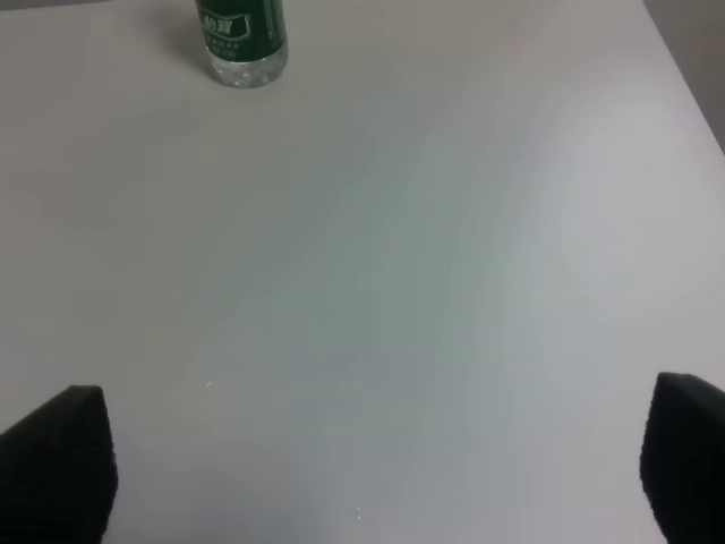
> Depth check: which is nearer the camera, the surface at 467,54 or the surface at 182,274?
The surface at 182,274
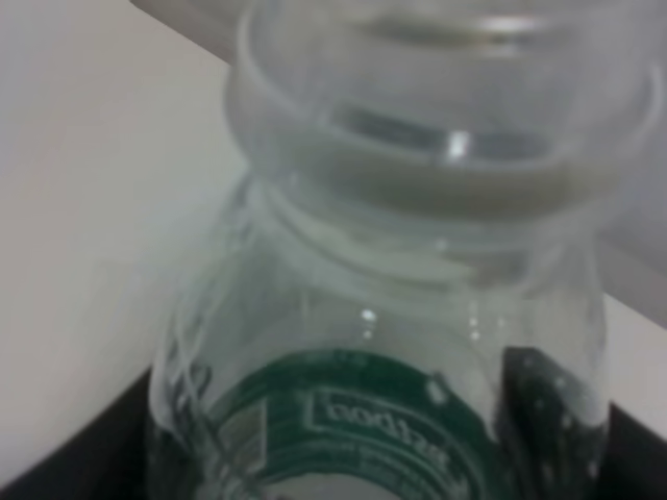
> Depth check: which is nearer the camera, the surface at 115,79 or the surface at 14,297?
The surface at 14,297
